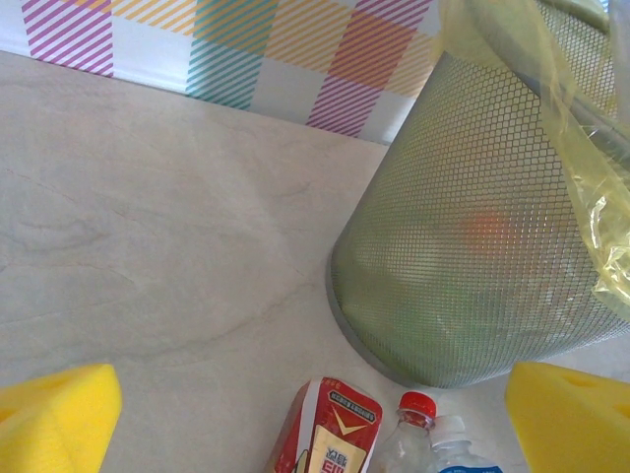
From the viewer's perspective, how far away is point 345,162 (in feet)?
1.799

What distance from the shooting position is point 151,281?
0.345 meters

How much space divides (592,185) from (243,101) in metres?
0.455

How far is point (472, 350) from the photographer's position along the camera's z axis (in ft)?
0.968

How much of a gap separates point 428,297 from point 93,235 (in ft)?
0.974

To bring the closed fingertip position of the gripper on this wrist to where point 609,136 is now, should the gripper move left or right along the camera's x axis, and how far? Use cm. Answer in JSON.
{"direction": "right", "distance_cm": 12.4}

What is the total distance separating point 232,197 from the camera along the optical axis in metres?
0.436

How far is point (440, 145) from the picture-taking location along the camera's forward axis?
0.242m

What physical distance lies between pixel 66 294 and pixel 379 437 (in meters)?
0.290

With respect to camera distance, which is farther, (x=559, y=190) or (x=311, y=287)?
(x=311, y=287)

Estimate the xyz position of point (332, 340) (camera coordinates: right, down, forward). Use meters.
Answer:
(0.022, 0.099, 0.375)

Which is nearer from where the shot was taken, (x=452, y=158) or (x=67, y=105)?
(x=452, y=158)

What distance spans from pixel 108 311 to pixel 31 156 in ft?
0.613

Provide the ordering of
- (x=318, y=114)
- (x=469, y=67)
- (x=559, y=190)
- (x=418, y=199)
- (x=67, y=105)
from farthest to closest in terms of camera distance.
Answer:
(x=318, y=114) → (x=67, y=105) → (x=418, y=199) → (x=469, y=67) → (x=559, y=190)

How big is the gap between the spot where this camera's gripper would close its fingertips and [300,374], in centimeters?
26.6

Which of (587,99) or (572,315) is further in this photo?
(572,315)

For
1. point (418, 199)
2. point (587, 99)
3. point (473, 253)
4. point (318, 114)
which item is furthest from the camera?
point (318, 114)

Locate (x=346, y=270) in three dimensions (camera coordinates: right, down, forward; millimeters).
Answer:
(35, 31, 369)

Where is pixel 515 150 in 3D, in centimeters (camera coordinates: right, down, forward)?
(10.6, -4.5, 19.7)

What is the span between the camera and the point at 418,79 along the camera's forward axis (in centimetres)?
54.1

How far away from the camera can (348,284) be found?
1.190 feet

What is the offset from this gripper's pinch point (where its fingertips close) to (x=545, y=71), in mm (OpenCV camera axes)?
(102, -107, 73)

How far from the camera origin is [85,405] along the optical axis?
80mm

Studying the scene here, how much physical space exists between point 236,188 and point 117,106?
0.175m

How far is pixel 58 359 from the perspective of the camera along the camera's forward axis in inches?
11.21

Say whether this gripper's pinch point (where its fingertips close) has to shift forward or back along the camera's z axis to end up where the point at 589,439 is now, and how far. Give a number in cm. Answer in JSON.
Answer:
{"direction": "back", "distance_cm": 2.6}

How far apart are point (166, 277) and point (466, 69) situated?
0.949 feet
